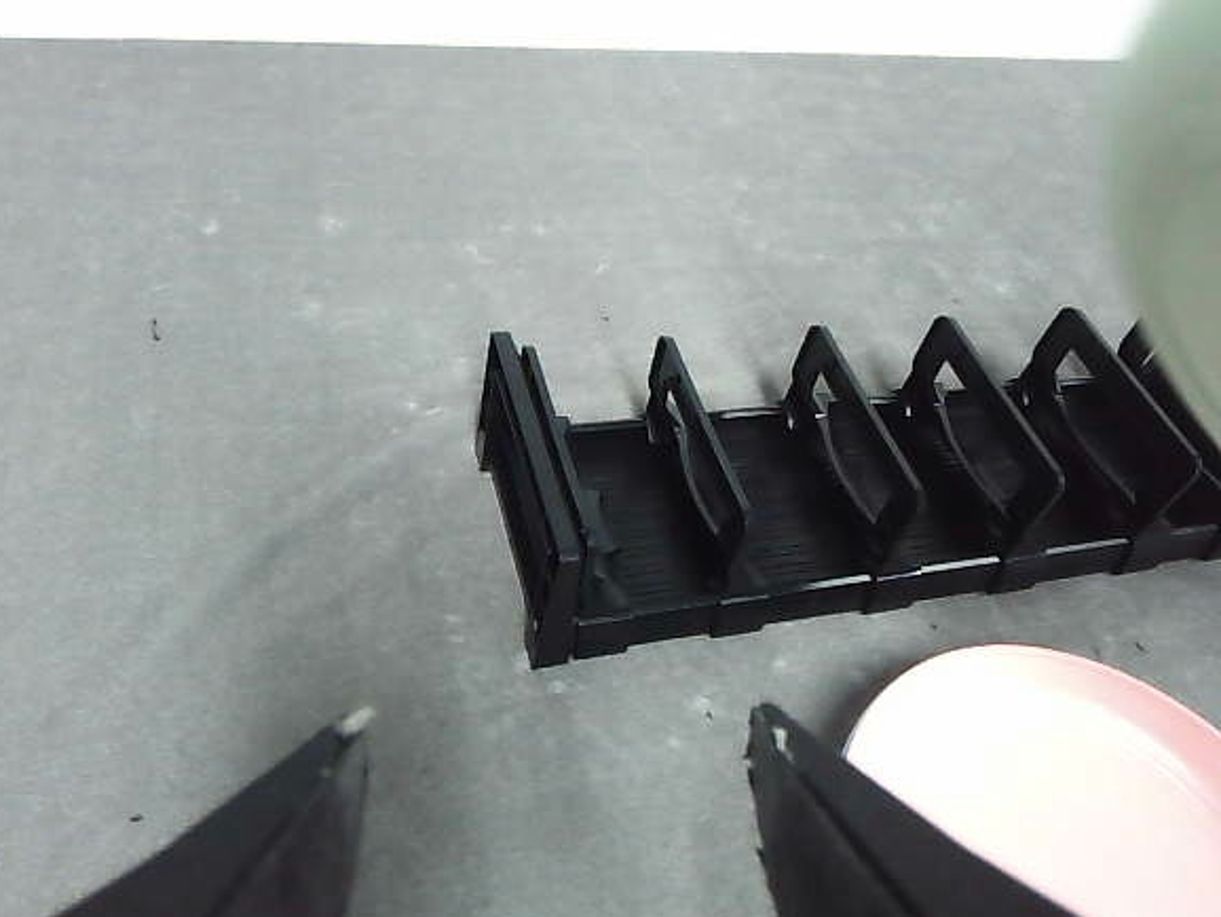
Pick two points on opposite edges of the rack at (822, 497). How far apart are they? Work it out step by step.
Real size: about 12.6 cm
Edge pixels: (827, 329), (873, 609)
Size in the image = sqrt((873 - 827)^2 + (609 - 329)^2) = 284 px
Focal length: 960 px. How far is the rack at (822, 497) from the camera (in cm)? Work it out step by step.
Depth = focal length * real size / size in the image = 960 * 12.6 / 284 = 42.6 cm
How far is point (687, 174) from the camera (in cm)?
63.9
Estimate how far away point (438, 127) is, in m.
0.63
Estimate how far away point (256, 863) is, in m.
0.09
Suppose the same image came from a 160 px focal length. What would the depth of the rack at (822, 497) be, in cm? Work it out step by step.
Depth = focal length * real size / size in the image = 160 * 12.6 / 284 = 7.1 cm
